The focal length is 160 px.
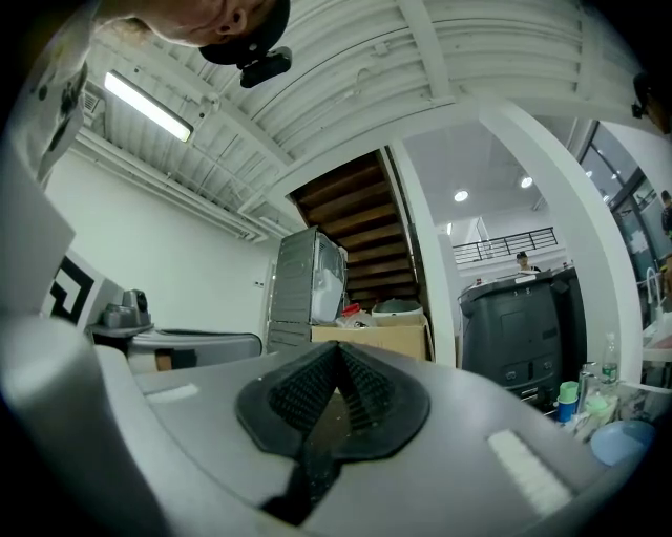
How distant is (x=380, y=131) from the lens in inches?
42.83

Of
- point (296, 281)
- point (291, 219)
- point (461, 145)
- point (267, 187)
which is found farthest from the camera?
point (461, 145)

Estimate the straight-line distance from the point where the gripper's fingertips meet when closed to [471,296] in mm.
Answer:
960

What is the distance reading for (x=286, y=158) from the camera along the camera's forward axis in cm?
148.5

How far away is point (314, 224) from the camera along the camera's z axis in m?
2.244

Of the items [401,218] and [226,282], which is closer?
[401,218]

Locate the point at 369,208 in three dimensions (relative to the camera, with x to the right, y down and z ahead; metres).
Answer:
(0.361, -0.703, 1.886)

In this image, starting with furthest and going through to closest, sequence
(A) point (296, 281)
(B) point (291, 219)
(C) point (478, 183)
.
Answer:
1. (C) point (478, 183)
2. (B) point (291, 219)
3. (A) point (296, 281)

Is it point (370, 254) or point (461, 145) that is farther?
point (461, 145)

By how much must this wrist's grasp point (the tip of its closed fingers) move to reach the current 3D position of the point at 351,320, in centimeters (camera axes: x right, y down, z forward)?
(7.2, 27.2, 78.2)

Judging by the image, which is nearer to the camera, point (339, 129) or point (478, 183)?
point (339, 129)

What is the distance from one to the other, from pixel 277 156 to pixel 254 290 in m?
2.223

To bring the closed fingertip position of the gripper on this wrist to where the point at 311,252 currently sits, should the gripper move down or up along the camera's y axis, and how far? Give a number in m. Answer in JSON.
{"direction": "up", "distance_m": 0.156}

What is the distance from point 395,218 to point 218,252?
2692 mm

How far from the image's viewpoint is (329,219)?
212.2cm

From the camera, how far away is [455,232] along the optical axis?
5.283m

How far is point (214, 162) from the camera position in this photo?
55.49 inches

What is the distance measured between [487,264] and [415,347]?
20.014 feet

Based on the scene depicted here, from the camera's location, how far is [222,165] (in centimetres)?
150.4

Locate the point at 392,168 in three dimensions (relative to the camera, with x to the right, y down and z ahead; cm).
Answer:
(67.0, -123.9, 179.6)

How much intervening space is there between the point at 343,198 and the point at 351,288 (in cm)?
150.9

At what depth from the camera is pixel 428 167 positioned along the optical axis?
3603 mm

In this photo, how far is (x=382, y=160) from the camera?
4.636ft

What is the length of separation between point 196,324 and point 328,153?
108.19 inches

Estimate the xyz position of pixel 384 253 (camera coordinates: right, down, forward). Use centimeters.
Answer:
(60.9, -15.5, 209.8)

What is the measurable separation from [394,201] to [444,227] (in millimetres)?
5441

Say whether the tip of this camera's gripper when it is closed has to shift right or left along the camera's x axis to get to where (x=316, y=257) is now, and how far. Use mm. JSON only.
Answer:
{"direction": "left", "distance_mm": 183}
